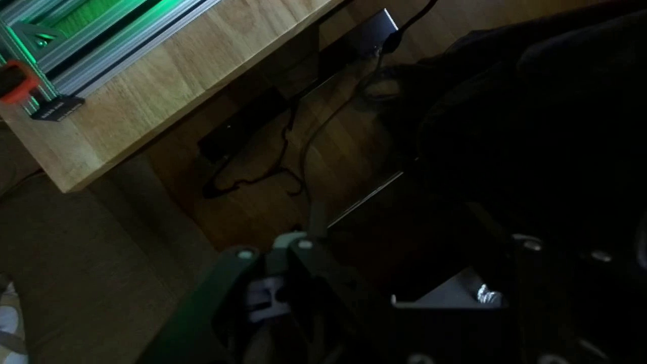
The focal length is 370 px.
Measure the straight-line distance from the surface at 247,308 to the surface at 274,173.
=> The segment joining the surface at 247,308 and the surface at 274,173 has a length of 102.7 cm.
depth from camera for the surface at 134,301
=> The estimated depth of the surface at 134,301 from the camera is 68.6 cm.
Report the depth value at the surface at 177,51.
=> The surface at 177,51 has a depth from the camera of 39.2 cm.
